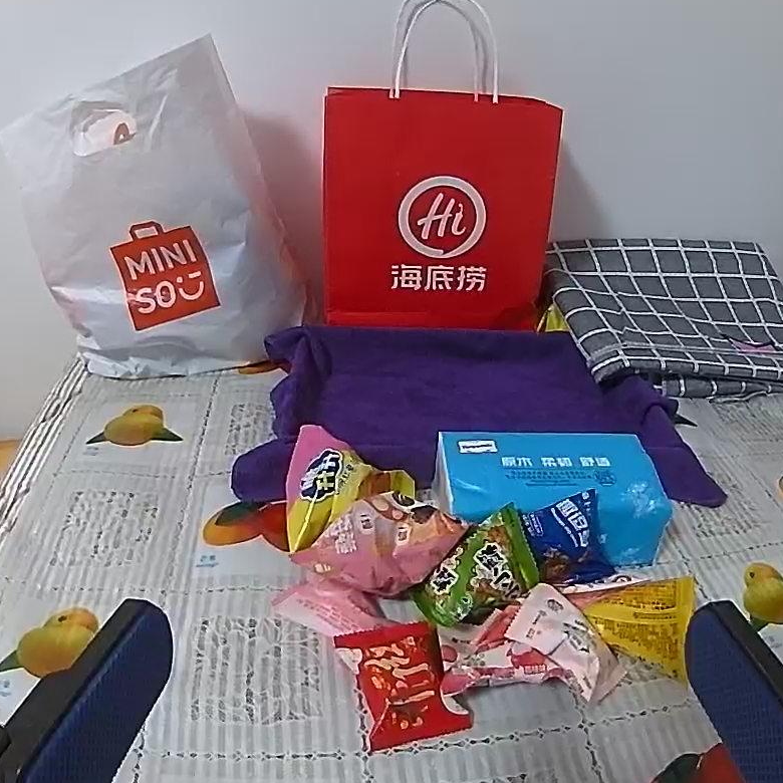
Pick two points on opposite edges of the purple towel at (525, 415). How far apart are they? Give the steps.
Actual span ≈ 34.5 cm
Edge pixels: (275, 413), (671, 417)
Span in the image = sqrt((671 - 275)^2 + (417 - 413)^2) = 396 px
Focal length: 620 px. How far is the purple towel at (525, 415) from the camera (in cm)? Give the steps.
Depth = focal length * actual span / span in the image = 620 * 34.5 / 396 = 54.0 cm
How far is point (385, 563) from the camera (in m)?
0.35
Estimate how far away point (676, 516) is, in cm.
47.0
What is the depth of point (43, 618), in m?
0.34
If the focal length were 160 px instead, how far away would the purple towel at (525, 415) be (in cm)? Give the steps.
Depth = focal length * actual span / span in the image = 160 * 34.5 / 396 = 13.9 cm
